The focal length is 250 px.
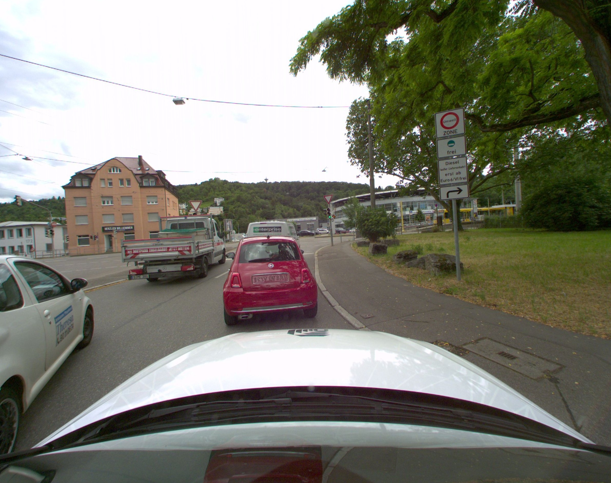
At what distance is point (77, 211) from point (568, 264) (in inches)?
2344

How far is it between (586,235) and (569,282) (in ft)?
40.1

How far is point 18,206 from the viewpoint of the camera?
76.5ft

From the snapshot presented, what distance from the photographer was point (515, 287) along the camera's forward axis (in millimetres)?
5042

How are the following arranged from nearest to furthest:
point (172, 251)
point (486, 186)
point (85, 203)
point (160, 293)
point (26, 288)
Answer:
point (26, 288)
point (160, 293)
point (172, 251)
point (486, 186)
point (85, 203)

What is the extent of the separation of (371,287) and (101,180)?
5505 centimetres

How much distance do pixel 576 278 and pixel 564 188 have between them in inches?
796

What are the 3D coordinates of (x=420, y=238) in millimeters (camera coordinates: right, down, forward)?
(8642, -228, 18864)

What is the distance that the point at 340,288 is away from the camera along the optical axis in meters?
6.25

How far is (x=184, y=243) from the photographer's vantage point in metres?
9.47

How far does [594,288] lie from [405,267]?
13.4 ft

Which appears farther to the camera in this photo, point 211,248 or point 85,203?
point 85,203

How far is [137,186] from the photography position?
149 ft

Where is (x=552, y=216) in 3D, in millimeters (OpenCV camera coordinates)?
(18782, -1852, 19012)

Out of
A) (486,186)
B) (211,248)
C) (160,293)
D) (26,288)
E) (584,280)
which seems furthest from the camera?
(486,186)

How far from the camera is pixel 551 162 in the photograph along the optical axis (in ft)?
59.2

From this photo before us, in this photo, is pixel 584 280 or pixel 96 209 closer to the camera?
pixel 584 280

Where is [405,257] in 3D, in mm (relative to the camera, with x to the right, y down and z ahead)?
(3451, 537, 8645)

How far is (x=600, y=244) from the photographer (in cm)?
928

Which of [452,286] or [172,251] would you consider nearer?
[452,286]

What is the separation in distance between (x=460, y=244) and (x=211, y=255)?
11.8 m

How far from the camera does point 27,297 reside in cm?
223

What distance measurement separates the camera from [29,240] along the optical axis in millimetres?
49243
